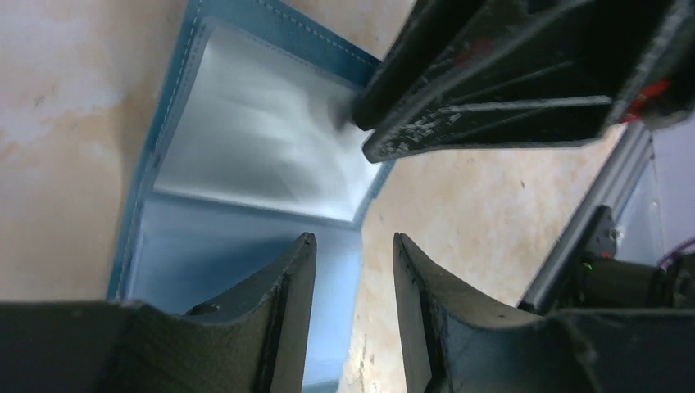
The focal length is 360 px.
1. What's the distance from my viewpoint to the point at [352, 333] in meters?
0.185 m
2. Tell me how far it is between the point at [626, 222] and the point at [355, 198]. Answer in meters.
0.464 m
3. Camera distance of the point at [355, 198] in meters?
0.171 m
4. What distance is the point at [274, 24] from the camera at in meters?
0.125 m
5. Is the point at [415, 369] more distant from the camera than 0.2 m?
no
